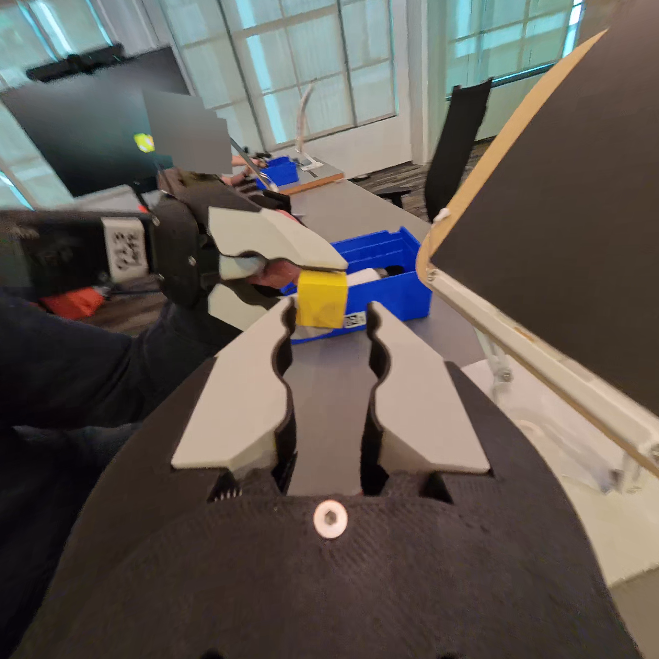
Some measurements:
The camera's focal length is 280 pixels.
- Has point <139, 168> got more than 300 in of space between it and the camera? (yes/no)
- no
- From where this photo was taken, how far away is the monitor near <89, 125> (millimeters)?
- I'd say 2781 mm.
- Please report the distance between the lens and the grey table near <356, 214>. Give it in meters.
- Somewhere near 1.108 m.
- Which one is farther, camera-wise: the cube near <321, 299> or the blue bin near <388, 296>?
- The blue bin is further away.
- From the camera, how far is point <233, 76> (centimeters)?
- Estimated at 392.0 cm.
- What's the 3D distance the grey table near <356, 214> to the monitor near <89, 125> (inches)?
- It comes to 134.7 in.
